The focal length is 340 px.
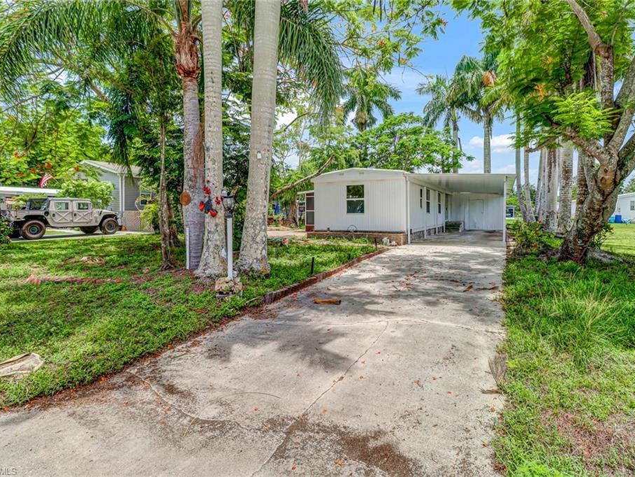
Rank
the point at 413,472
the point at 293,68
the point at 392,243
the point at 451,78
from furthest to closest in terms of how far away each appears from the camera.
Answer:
1. the point at 451,78
2. the point at 392,243
3. the point at 293,68
4. the point at 413,472

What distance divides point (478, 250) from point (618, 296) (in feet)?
22.3

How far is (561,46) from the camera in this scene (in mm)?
6792

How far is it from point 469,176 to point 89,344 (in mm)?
12451

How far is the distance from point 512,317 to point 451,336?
105cm

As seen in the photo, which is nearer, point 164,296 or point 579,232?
point 164,296

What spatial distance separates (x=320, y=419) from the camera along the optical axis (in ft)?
7.81

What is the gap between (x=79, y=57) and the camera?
296 inches

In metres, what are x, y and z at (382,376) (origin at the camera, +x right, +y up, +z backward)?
(0.57, -1.21, -2.96)

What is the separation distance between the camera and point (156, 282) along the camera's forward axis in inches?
240

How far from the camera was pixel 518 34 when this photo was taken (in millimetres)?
7225

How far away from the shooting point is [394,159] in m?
19.8

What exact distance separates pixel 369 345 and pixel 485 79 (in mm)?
21265

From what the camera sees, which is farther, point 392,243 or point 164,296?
point 392,243

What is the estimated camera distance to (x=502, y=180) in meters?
13.2

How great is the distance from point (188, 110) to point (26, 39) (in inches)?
109

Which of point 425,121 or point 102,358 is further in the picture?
point 425,121

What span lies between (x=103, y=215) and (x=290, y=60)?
13.9 metres

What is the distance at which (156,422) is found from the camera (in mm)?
2407

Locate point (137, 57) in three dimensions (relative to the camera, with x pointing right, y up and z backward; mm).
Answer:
(-3922, 3953, -7487)

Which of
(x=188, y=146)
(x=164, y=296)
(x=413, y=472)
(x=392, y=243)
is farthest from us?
(x=392, y=243)

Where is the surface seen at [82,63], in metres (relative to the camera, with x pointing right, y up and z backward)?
(-5.29, 3.93, -7.78)

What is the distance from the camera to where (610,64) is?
607cm
